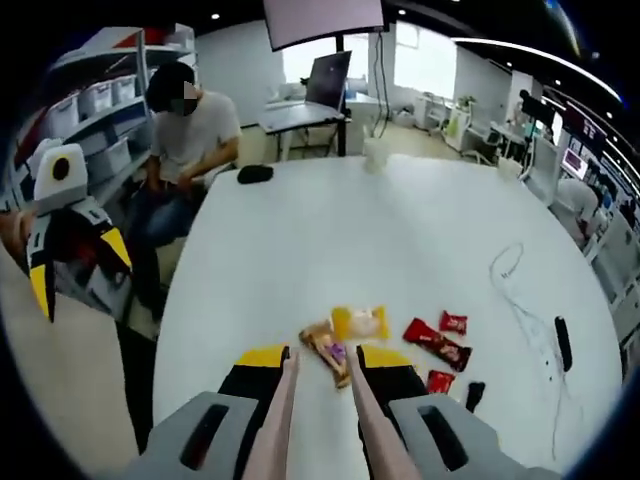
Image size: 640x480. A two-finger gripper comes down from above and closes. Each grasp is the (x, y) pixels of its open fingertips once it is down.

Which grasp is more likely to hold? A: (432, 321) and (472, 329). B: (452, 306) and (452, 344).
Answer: A

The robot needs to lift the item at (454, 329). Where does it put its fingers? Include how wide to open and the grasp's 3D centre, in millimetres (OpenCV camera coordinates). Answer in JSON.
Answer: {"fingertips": [[428, 319], [474, 327]], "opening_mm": 79, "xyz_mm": [179, 104, 240]}

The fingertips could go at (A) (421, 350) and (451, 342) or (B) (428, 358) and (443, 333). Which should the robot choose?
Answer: B

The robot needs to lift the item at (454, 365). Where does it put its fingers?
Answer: [[429, 360], [444, 332]]

